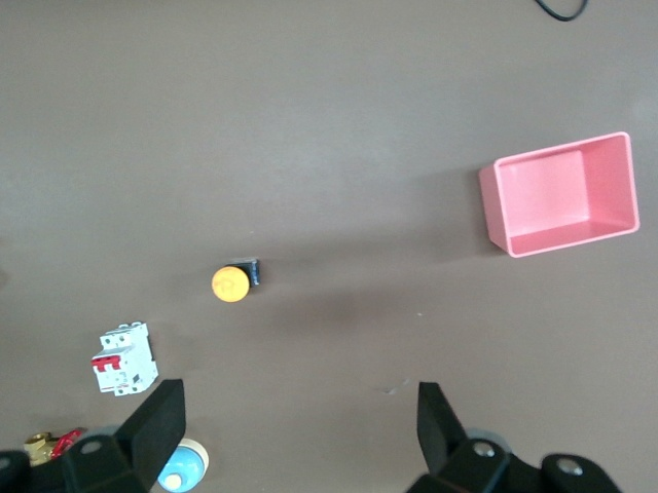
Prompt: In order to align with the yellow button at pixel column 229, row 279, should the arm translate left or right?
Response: The lateral correction needed for the yellow button at pixel column 229, row 279 is to the left.

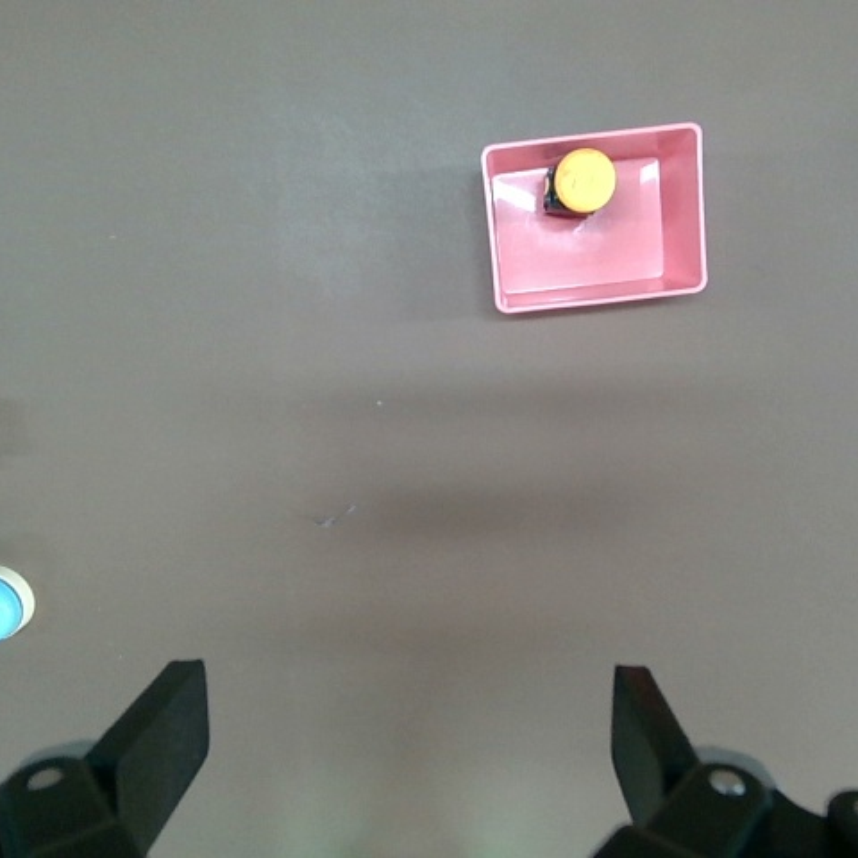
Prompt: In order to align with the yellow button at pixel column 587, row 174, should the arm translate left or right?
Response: The lateral correction needed for the yellow button at pixel column 587, row 174 is to the right.

